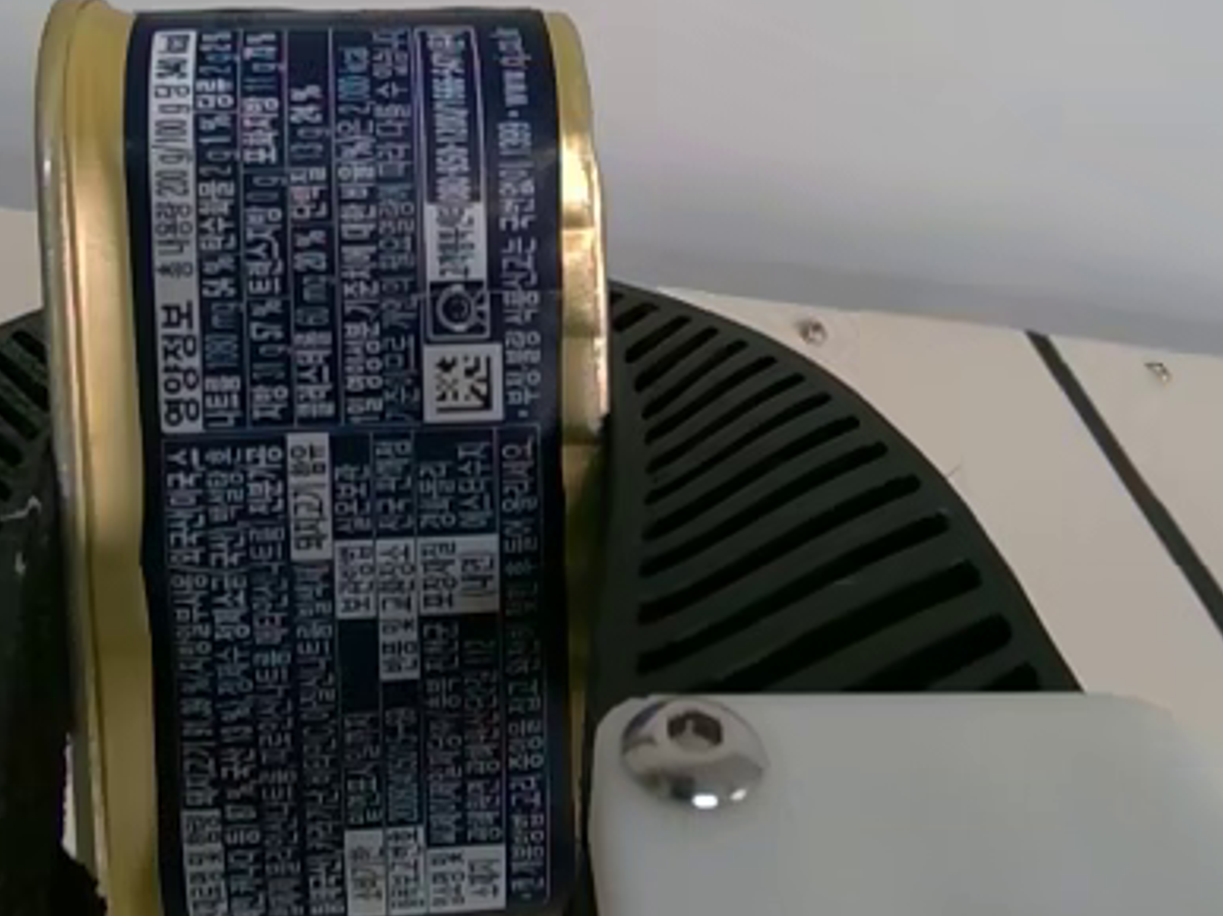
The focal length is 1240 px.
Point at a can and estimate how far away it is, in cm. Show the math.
Position in the image: (361, 472)
Edge pixels: (62, 489), (598, 457)
Apparent span = sqrt((598 - 62)**2 + (489 - 457)**2) = 537 px
Physical span ~ 4.4 cm
Distance = focal length * physical span / apparent span = 1240 * 4.4 / 537 = 10.2 cm
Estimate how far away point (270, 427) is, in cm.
10.1
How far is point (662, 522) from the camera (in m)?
0.095
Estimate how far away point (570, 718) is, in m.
0.106
